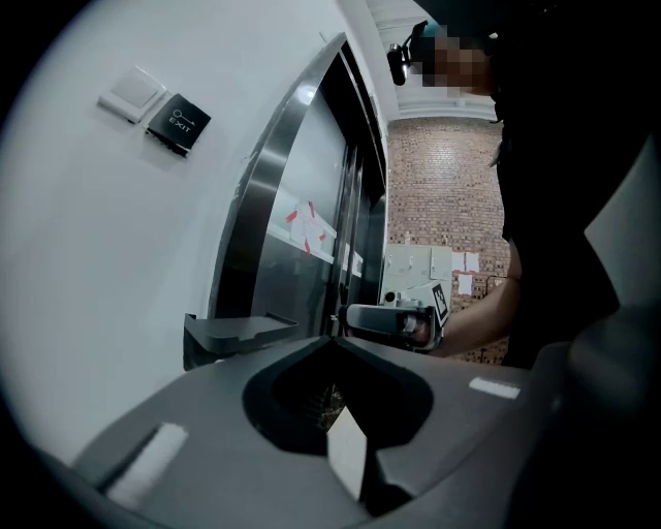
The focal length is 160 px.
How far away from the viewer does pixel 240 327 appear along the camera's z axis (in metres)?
0.201

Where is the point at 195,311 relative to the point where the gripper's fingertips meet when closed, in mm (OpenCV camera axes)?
(-240, 31, 101)

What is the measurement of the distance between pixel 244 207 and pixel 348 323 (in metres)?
0.261

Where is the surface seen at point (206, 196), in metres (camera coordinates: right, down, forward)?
(-0.225, -0.119, 0.224)

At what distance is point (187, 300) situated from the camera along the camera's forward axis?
20.2 cm

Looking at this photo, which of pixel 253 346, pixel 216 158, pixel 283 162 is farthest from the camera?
pixel 283 162

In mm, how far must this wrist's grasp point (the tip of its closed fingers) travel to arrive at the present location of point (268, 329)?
153

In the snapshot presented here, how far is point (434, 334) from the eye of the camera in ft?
0.580

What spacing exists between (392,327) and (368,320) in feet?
0.118

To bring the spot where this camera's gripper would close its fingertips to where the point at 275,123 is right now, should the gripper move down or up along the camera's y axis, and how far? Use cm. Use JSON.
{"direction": "up", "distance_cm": 38.2}

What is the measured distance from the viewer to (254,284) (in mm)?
284

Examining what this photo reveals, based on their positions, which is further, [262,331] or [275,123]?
[275,123]

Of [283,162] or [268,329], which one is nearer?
[268,329]

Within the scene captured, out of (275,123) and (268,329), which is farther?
(275,123)

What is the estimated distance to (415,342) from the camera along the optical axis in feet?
0.638

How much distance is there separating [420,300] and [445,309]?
0.052 m

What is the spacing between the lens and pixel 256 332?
7.48 inches

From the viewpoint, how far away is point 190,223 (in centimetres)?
20.7

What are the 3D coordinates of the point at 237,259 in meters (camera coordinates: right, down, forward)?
(-0.166, -0.005, 0.250)

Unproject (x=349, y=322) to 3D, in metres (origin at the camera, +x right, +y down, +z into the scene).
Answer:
(0.021, 0.068, 0.168)

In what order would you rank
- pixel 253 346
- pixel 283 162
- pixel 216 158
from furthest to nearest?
pixel 283 162
pixel 216 158
pixel 253 346

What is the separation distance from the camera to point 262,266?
0.591m

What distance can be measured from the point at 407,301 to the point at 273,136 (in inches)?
16.82

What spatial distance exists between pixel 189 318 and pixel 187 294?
6.9cm

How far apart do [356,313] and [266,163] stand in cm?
33.3

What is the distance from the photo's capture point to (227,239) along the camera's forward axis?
0.776 ft
